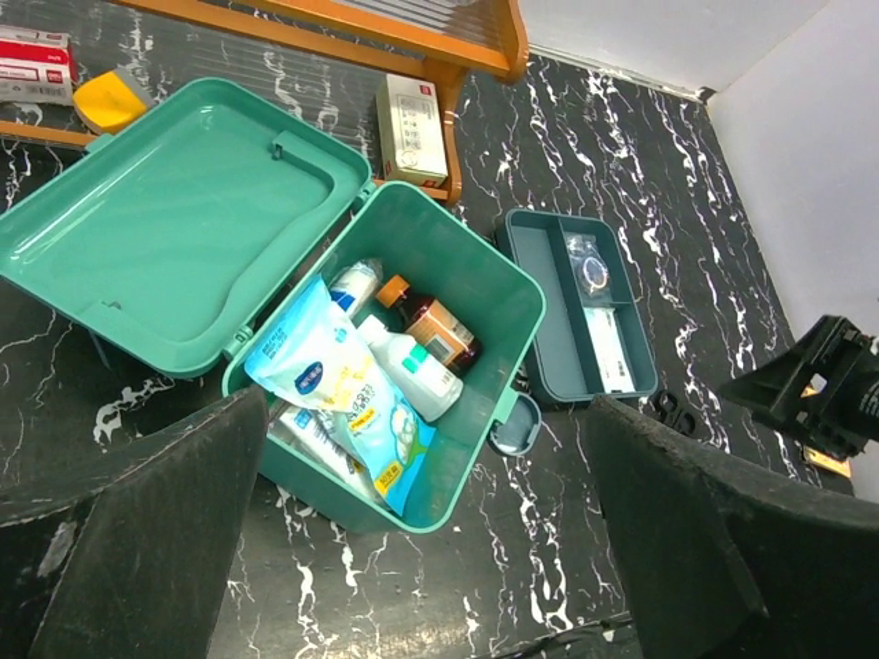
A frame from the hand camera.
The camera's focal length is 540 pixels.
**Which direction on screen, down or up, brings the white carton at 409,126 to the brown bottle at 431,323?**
Down

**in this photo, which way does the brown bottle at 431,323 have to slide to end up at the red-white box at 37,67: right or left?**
Left

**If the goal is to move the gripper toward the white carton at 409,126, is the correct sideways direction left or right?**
Left

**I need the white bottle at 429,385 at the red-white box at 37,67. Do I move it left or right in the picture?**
Left

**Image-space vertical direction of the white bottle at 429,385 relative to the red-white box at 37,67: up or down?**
Down

